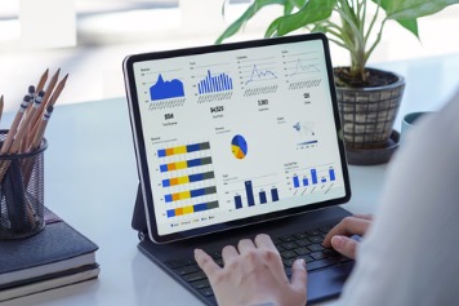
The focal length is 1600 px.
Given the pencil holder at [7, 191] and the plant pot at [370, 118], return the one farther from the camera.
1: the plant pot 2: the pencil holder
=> 1
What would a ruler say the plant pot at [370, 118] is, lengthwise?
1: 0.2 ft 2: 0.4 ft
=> 2
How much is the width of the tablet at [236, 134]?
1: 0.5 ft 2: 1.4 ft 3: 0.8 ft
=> 3
